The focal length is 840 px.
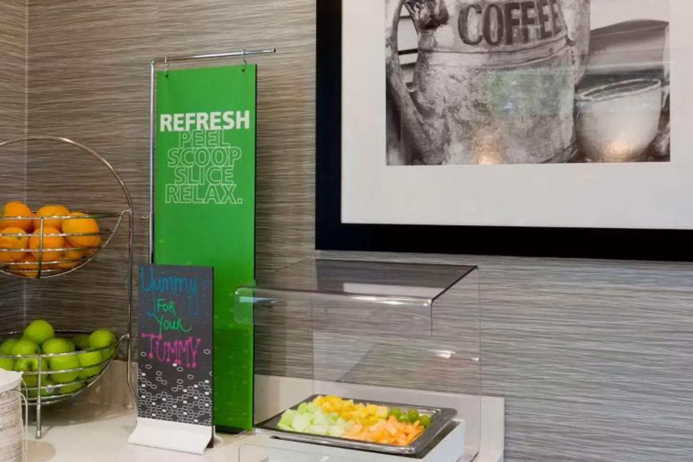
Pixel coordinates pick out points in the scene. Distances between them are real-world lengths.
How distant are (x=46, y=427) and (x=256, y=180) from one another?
700 millimetres

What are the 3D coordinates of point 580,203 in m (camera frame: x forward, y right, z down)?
(1.54, 0.41, -0.05)

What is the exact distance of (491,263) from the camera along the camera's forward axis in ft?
5.29

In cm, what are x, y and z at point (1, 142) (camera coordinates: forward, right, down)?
(189, -80, -20)

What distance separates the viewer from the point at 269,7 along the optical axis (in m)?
1.80

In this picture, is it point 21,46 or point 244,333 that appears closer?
point 244,333

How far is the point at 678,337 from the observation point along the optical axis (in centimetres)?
148

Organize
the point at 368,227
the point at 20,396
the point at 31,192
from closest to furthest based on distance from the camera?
the point at 20,396 → the point at 368,227 → the point at 31,192

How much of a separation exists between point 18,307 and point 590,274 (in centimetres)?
133

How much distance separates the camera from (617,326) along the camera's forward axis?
1.52 meters

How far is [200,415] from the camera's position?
1.59m

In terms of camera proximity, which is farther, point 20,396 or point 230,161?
point 230,161

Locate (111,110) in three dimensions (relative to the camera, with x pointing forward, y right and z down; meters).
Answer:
(1.95, -0.55, -0.28)

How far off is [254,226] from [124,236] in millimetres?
385

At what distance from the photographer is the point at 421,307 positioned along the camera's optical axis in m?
1.48

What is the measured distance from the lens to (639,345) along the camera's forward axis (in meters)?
1.50

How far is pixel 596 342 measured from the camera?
5.02ft

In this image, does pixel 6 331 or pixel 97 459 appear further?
pixel 6 331

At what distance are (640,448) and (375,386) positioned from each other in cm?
50

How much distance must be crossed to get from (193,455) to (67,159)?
2.73 ft

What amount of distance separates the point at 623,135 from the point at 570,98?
0.11 m

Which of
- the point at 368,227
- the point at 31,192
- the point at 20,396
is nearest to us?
the point at 20,396

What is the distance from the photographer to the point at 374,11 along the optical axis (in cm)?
169
